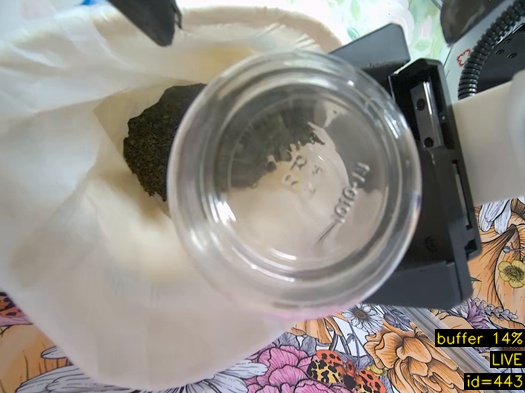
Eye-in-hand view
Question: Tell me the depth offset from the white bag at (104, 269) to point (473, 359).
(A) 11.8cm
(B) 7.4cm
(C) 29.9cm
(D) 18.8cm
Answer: C

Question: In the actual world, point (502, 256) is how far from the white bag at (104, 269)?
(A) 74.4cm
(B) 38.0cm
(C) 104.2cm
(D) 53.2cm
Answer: A

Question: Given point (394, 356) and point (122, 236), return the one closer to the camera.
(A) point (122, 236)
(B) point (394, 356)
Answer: A

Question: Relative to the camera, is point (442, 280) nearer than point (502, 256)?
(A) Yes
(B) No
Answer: A

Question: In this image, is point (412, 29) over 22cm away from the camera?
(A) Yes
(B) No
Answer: A

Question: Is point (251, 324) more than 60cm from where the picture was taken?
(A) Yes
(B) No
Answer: B

